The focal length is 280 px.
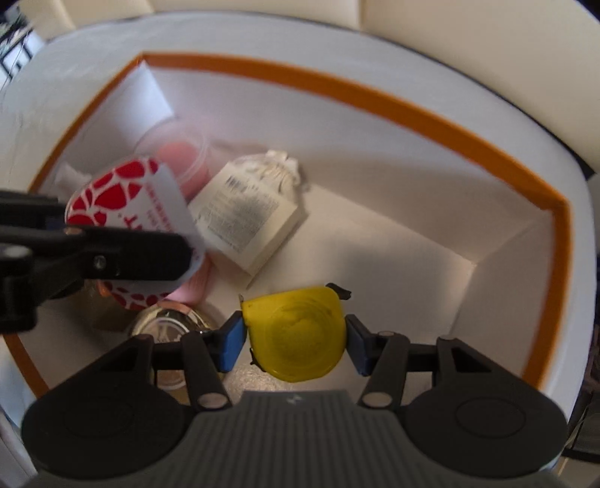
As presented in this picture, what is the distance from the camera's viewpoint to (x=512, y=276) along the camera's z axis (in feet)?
0.424

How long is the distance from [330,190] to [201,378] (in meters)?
0.166

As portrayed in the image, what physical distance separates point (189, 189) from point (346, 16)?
336mm

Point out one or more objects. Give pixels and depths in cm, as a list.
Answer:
- yellow tape measure (296, 333): 11.7 cm

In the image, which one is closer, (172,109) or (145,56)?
(145,56)

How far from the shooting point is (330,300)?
12.1 centimetres

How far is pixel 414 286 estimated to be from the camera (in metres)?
0.186

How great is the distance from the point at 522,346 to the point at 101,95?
29.0 centimetres

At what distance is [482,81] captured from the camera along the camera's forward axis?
0.263 meters

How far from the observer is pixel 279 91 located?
12.8 centimetres

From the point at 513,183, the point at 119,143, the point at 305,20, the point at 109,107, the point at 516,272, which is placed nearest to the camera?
the point at 513,183

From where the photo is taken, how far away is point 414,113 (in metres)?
0.100

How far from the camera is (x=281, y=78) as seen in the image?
0.118 m

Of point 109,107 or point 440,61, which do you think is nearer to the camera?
point 109,107

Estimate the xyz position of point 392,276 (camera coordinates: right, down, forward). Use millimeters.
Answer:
(68, 17, 189)

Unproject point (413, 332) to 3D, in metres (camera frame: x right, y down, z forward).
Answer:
(0.081, 0.055, 0.177)

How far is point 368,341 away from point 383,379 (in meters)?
0.031

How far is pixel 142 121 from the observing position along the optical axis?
18.6cm
